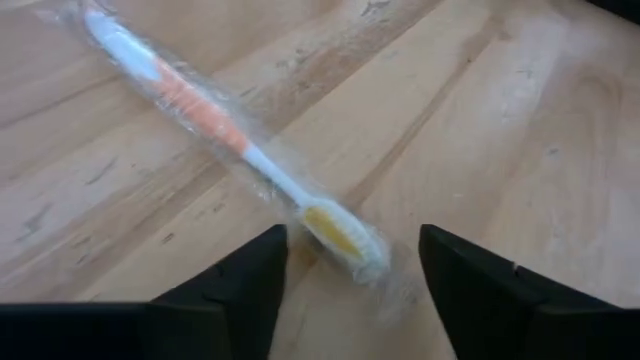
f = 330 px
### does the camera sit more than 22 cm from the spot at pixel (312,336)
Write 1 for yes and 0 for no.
0

